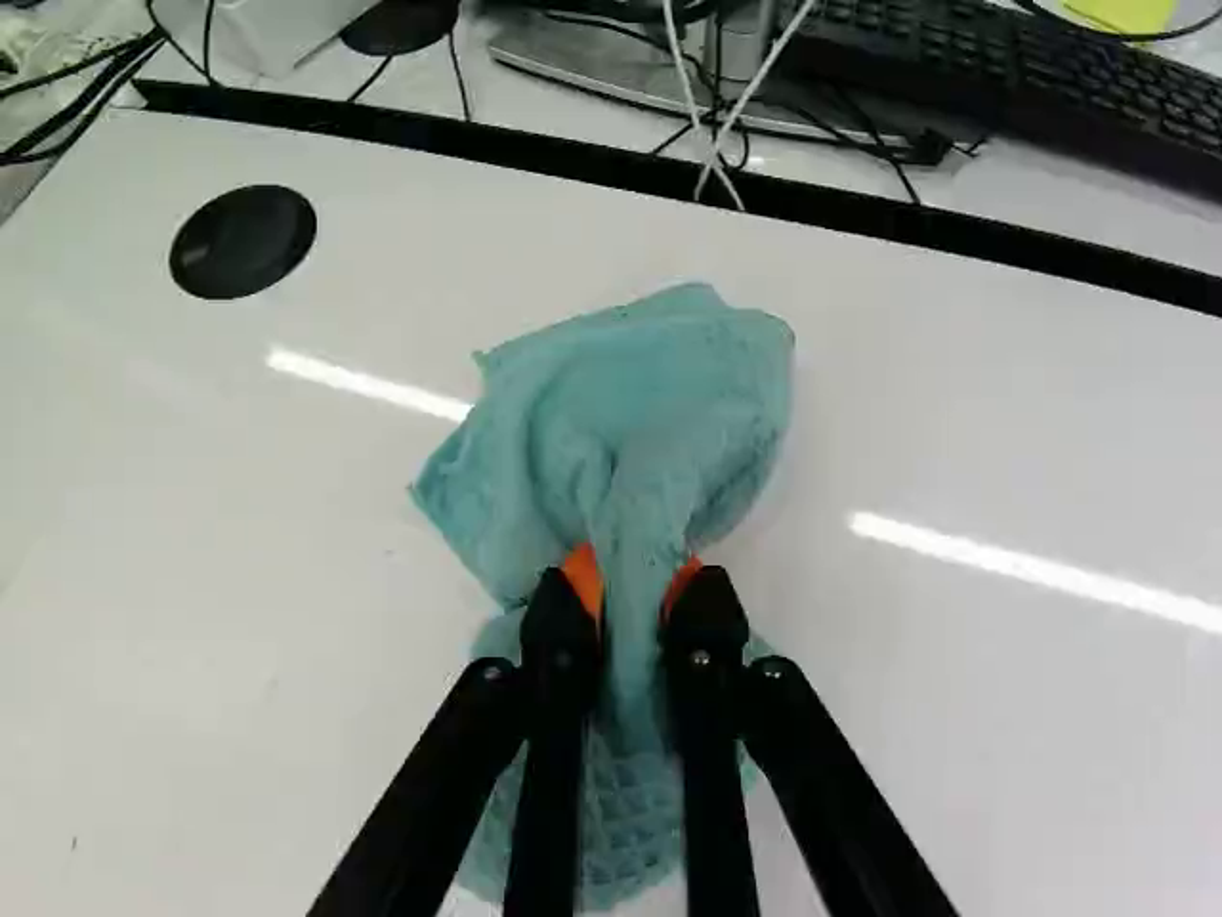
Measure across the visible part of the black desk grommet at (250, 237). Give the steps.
True span ≈ 9.1 cm
Opposite edges: (172, 277), (312, 207)
Apparent span = √((312 - 172)² + (277 - 207)²) = 157 px
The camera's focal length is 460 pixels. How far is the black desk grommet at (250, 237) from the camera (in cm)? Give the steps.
Distance from the camera = focal length · true span / apparent span = 460 · 9.1 / 157 = 26.7 cm
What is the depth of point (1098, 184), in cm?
28.1
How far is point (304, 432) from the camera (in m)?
0.23
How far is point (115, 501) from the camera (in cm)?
22.0
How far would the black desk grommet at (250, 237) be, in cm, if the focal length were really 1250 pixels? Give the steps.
Distance from the camera = focal length · true span / apparent span = 1250 · 9.1 / 157 = 72.5 cm
